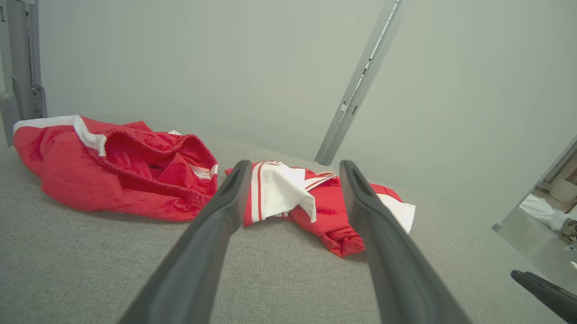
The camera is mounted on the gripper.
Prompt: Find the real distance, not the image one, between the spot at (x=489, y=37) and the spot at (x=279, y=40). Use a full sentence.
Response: The segment joining the spot at (x=489, y=37) and the spot at (x=279, y=40) has a length of 29.2 in.

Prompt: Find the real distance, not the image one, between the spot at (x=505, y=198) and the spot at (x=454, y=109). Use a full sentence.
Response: The segment joining the spot at (x=505, y=198) and the spot at (x=454, y=109) has a length of 24.0 in.

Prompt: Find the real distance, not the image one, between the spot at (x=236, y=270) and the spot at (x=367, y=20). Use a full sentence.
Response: The segment joining the spot at (x=236, y=270) and the spot at (x=367, y=20) has a length of 30.8 in.

